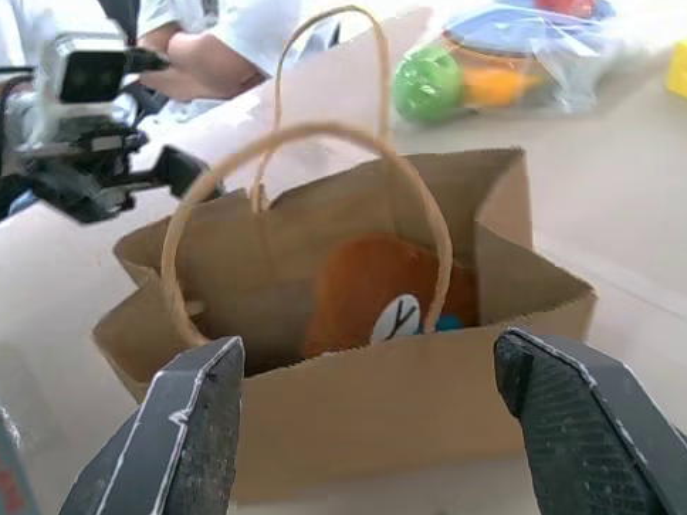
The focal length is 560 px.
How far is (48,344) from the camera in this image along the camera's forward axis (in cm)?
45.0

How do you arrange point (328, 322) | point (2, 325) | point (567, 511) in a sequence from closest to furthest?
point (567, 511), point (328, 322), point (2, 325)

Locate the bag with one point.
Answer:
(356, 409)

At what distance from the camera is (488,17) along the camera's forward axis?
0.537 meters

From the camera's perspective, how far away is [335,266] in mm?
309

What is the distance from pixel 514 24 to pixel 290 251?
34.5 centimetres

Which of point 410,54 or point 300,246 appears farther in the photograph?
point 410,54

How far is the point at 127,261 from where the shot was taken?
28.3 centimetres

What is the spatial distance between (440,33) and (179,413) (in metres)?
0.552

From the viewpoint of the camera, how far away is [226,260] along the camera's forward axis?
1.046 feet

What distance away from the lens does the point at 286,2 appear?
90.3cm

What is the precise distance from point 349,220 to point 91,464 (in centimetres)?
24.9

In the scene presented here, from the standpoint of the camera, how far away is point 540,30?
51.5 cm

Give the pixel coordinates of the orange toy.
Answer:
[378,297]

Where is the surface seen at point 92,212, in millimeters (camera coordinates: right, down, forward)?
(-167, -30, 369)

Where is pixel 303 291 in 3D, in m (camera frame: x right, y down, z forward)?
(-0.024, 0.020, 0.330)

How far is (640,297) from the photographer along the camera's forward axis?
1.172ft

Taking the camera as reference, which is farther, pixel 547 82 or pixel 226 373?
pixel 547 82

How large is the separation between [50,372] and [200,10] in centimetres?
76.9
